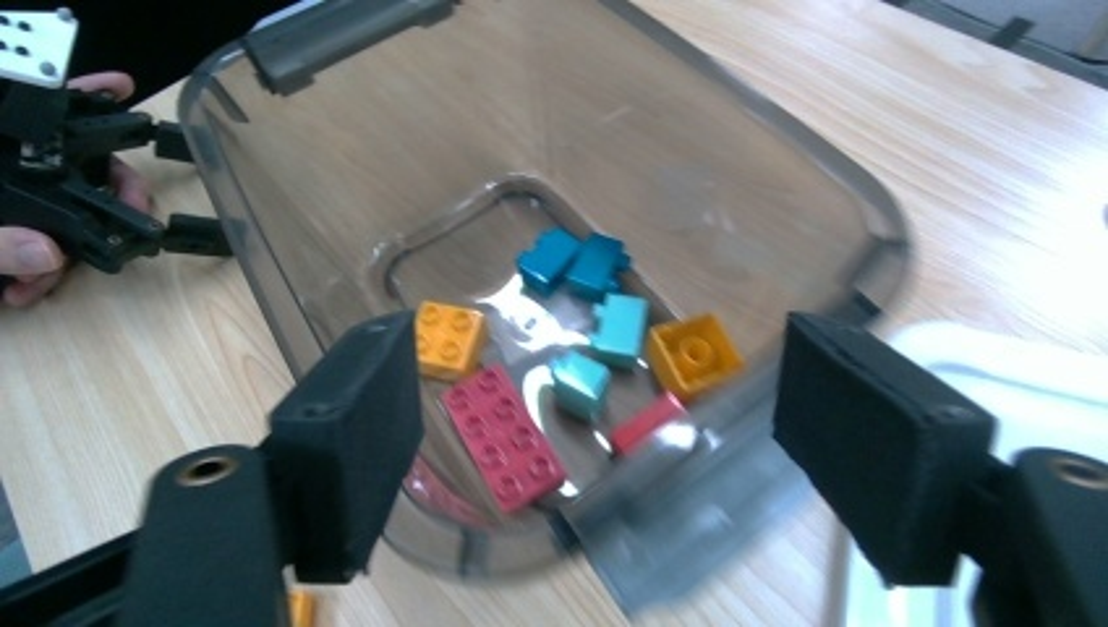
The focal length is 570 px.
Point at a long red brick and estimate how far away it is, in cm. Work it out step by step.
Location: (505, 434)
Edge pixels: (467, 379), (536, 499)
Apparent size = √((536 - 467)² + (499 - 379)²) = 138 px
True size ≈ 6.3 cm
Depth = focal length · true size / apparent size = 570 · 6.3 / 138 = 26.0 cm
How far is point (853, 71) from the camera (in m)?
0.37
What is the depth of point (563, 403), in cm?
26.7
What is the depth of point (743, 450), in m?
0.14
